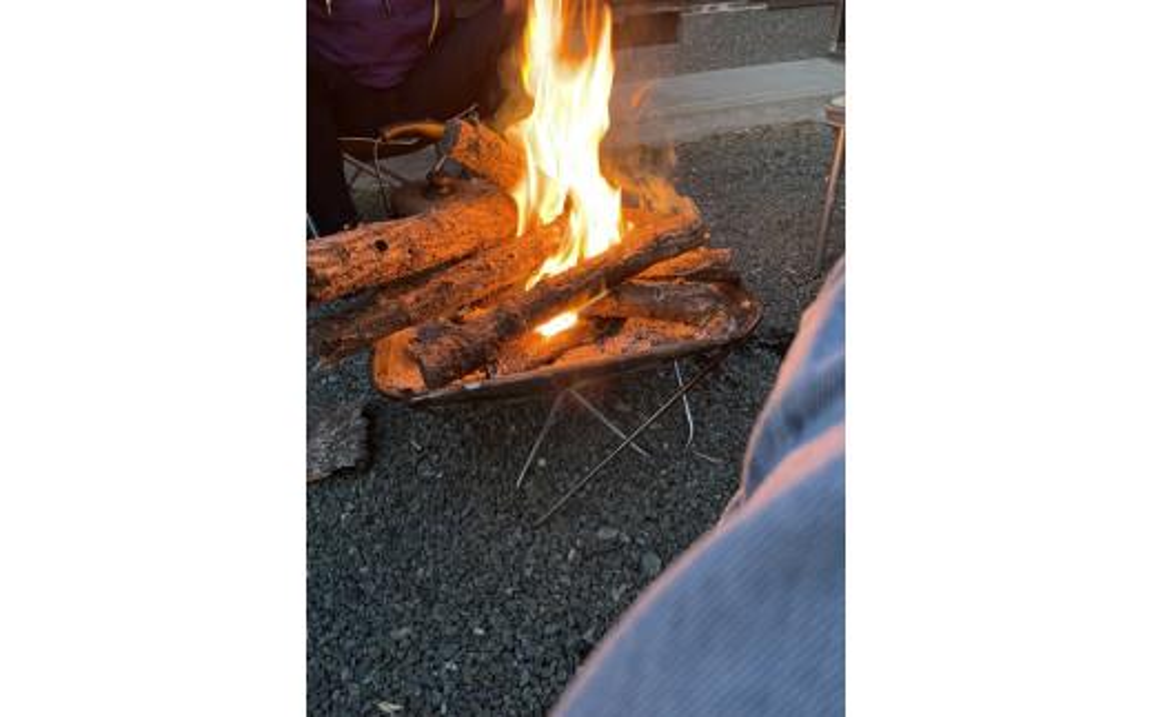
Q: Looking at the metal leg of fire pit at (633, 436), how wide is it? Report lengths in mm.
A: 7
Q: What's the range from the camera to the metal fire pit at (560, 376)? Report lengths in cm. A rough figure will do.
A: 159
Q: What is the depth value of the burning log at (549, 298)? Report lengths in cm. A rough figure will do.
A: 172
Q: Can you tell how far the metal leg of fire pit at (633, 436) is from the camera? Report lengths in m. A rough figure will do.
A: 1.70
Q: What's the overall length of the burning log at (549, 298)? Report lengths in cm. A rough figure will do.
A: 35
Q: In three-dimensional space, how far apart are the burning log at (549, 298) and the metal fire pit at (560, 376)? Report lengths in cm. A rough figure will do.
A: 16
